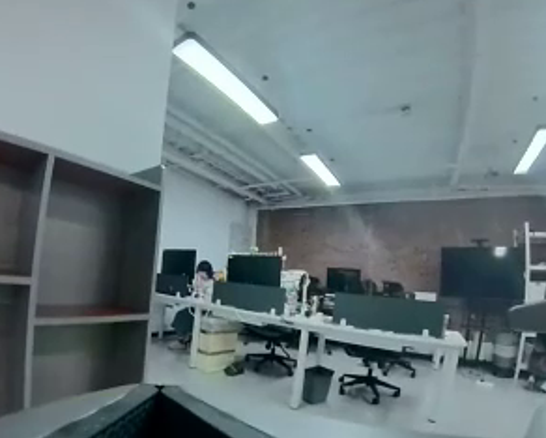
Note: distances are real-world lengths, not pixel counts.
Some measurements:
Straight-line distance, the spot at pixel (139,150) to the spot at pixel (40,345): 0.55m.
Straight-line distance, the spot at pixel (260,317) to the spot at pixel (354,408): 1.24m.
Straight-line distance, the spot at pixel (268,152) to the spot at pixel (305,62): 1.91m.
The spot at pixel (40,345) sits 0.41m from the camera.
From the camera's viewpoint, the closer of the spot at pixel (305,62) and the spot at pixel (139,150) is the spot at pixel (139,150).
